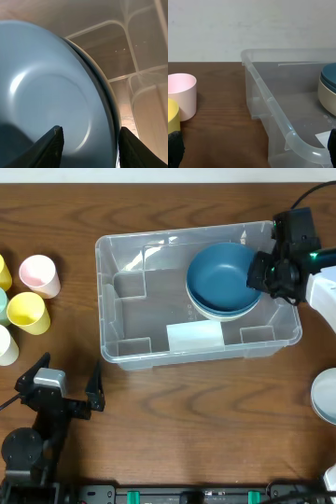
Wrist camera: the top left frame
claw tip to the blue bowl near (21,97) distance: 10.2 cm
